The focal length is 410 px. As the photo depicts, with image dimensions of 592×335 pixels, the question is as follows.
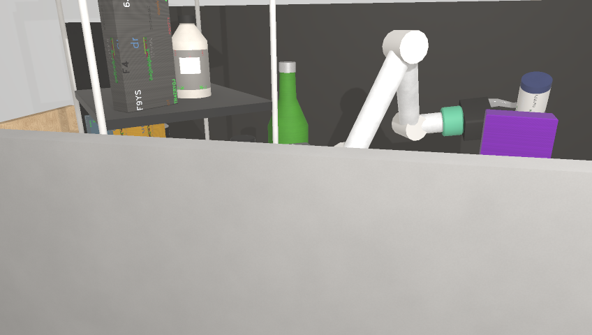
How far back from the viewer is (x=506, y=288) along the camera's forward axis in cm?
22.0

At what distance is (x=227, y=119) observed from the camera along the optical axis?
1348 millimetres

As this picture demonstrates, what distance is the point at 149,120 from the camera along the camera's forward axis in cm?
60.2

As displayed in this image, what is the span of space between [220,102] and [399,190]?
20.98 inches

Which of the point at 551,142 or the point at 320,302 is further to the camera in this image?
the point at 551,142

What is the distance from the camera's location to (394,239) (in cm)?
22.5

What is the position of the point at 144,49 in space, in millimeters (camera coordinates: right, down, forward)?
(-227, -177, 619)

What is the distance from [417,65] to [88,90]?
0.654 metres

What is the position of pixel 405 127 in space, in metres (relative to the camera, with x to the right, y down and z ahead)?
(0.243, -0.089, 0.912)

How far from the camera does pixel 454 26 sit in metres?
1.120

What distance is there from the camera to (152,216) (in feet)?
0.836

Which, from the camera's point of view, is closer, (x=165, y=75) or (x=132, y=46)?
(x=132, y=46)

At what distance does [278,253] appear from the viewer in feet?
0.800

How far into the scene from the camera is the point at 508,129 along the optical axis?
416 mm

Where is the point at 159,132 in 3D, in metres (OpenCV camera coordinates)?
(-0.279, -0.072, 0.845)

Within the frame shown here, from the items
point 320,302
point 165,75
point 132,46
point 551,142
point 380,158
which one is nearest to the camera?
point 380,158

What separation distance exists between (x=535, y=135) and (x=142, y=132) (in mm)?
661

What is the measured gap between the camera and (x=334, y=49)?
120.5 cm

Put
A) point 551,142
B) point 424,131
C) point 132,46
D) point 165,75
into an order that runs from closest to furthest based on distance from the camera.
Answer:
1. point 551,142
2. point 132,46
3. point 165,75
4. point 424,131

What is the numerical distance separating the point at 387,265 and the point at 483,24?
1.074 meters

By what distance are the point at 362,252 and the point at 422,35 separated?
1.942 ft

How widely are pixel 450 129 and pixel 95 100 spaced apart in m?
0.700
